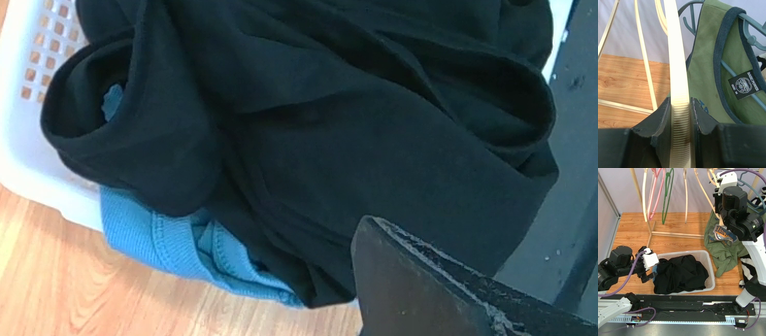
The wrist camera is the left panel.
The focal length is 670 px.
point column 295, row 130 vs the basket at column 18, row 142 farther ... basket at column 18, row 142
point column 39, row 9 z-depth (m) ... 0.350
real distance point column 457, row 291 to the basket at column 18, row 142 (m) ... 0.302
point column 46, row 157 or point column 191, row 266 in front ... point column 191, row 266
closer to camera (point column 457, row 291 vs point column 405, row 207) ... point column 457, row 291
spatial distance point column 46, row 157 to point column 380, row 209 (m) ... 0.191
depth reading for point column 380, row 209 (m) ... 0.271
